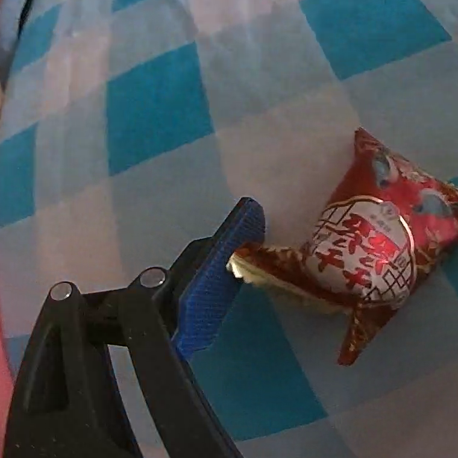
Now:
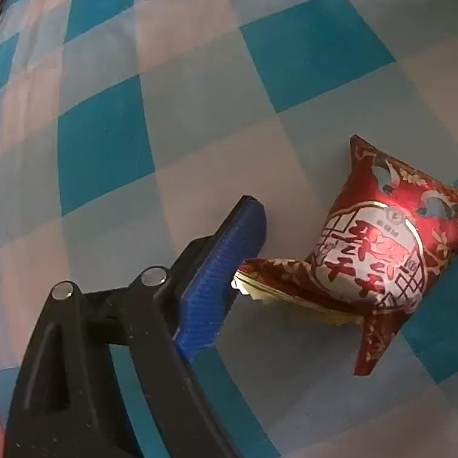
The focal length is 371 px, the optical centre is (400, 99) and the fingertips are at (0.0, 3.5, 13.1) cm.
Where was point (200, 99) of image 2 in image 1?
[260, 66]
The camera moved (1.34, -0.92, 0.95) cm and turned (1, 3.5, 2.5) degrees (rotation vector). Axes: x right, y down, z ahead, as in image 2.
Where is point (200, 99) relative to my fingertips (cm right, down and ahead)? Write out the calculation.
Match in image 1: (260, 66)
Lens distortion: too large to triangulate
Estimated depth ≈ 14.0 cm
Right of the camera ≈ -8.4 cm
Down from the camera ≈ 0.0 cm
From the fingertips = (right, down, depth) - fingertips = (-8.4, 0.0, 14.0) - (0.0, 3.5, 13.1) = (-8.4, -3.5, 0.9) cm
Between the fingers? no
